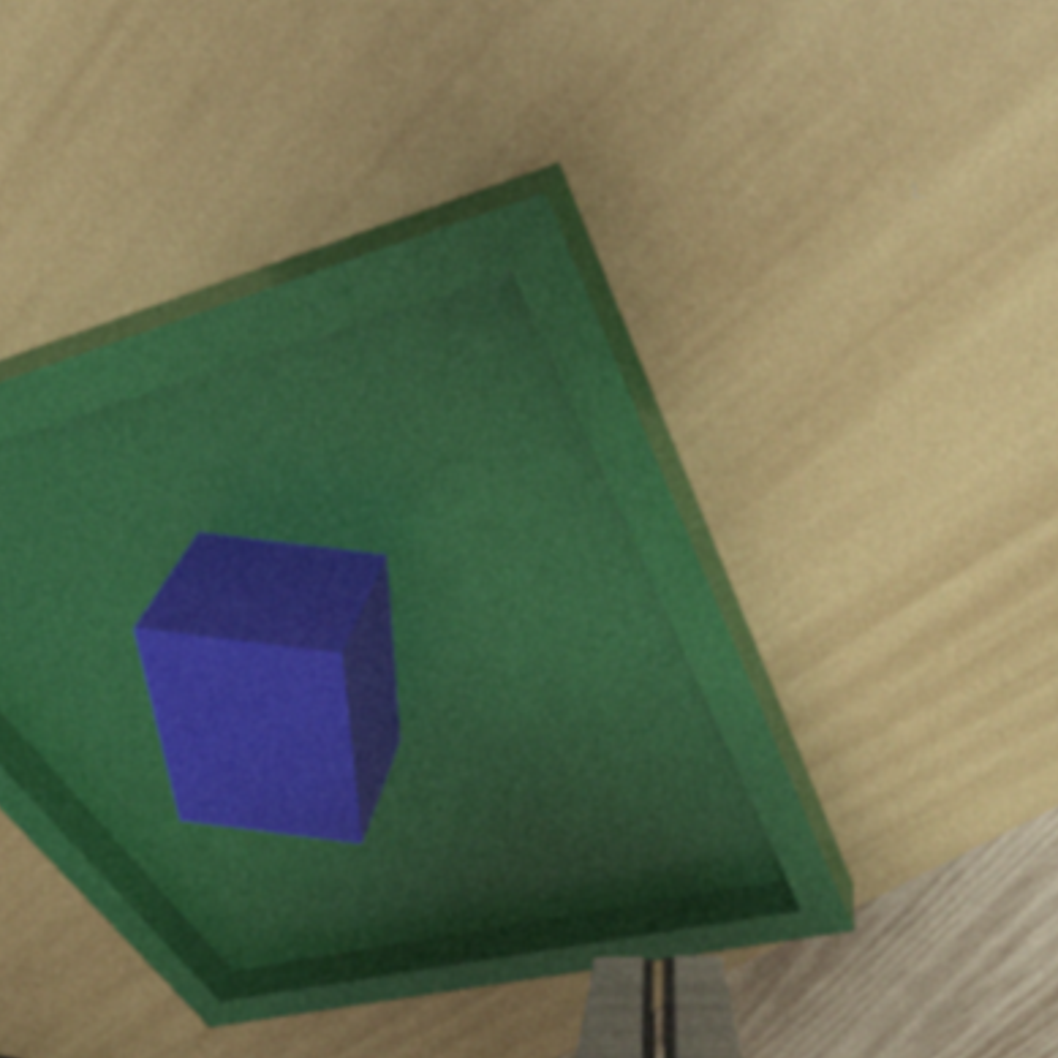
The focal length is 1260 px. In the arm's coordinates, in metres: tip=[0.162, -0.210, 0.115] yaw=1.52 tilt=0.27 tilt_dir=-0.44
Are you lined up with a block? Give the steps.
Block: at (273, 684)
Going straight down, the gripper lands at: (694, 711)
Offset right in the picture ≈ -0.057 m
Offset up in the picture ≈ 0.022 m
Picture right, in the arm's axes = (cos(yaw), sin(yaw)) = (cos(1.52), sin(1.52)) = (0.051, 0.999)
Picture up, in the arm's axes = (-sin(yaw), cos(yaw)) = (-0.999, 0.051)
Move = offset right × picture right + offset up × picture up = -0.057 × (0.051, 0.999) + 0.022 × (-0.999, 0.051) = (-0.025, -0.056) m
Target = tip + move = (0.162, -0.210) + (-0.025, -0.056) = (0.137, -0.266) m
Length of the move = √((-0.025)² + (-0.056)²) = 0.061 m
Lined up (within 0.02 m)? 0.061 ≥ 0.02, so no
